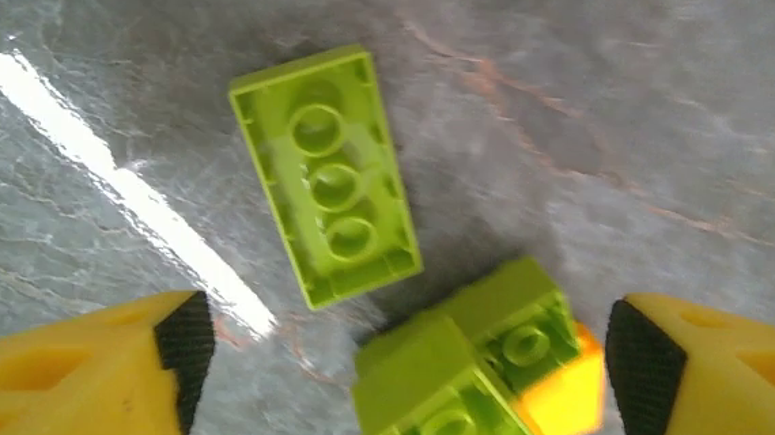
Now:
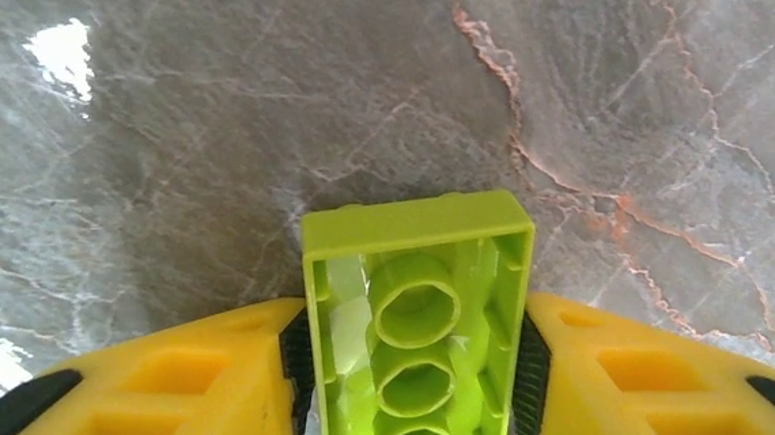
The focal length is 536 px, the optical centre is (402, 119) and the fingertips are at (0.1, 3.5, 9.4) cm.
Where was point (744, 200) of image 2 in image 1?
[568, 65]
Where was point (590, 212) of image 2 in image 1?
[461, 72]
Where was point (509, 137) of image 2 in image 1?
[399, 17]
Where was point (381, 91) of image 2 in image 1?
out of view
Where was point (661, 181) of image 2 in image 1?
[507, 49]
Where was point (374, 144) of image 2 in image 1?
[315, 22]
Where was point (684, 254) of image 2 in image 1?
[534, 106]
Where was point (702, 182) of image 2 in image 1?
[535, 51]
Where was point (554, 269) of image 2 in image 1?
[443, 116]
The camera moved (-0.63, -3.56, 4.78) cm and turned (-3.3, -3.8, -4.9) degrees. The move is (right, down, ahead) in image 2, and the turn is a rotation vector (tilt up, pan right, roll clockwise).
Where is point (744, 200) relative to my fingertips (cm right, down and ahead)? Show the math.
Match in image 1: (568, 65)
Lens distortion: small
Without the rotation = (568, 65) rotated by (3.3, 3.8, 4.9) degrees = (615, 48)
Shift in y = 48 - 200 = -152 px
Pixels from centre = 48 - 119 = -71 px
Depth = (focal length · move down - pixels from centre · move ahead) / shift = (536 · (-3.56) - (-71) · 4.78) / (-152) = (-1908.16 - (-339.38)) / (-152) = -1568.78 / (-152) = 10.3 cm
Right of the camera = (x - centre x) · depth / focal length = (744 - 402) · 10.3 / 536 = 6.6 cm
Down from the camera = (y - centre y) · depth / focal length = (200 - 119) · 10.3 / 536 = 1.6 cm
Offset = (right, down, depth) - fingertips = (6.6, 1.6, 10.3) - (0.1, 3.5, 9.4) = (6.5, -1.9, 0.9) cm
Between the fingers? no
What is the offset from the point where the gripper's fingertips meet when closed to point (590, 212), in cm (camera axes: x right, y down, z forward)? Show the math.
Match in image 1: (461, 72)
Lens distortion: small
Without the rotation = (461, 72) rotated by (3.3, 3.8, 4.9) degrees = (503, 47)
Shift in y = 47 - 212 = -165 px
Pixels from centre = 47 - 119 = -72 px
Depth = (focal length · move down - pixels from centre · move ahead) / shift = (536 · (-3.56) - (-72) · 4.78) / (-165) = (-1908.16 - (-344.16)) / (-165) = -1564 / (-165) = 9.5 cm
Right of the camera = (x - centre x) · depth / focal length = (590 - 402) · 9.5 / 536 = 3.3 cm
Down from the camera = (y - centre y) · depth / focal length = (212 - 119) · 9.5 / 536 = 1.6 cm
Offset = (right, down, depth) - fingertips = (3.3, 1.6, 9.5) - (0.1, 3.5, 9.4) = (3.2, -1.9, 0.1) cm
Between the fingers? maybe
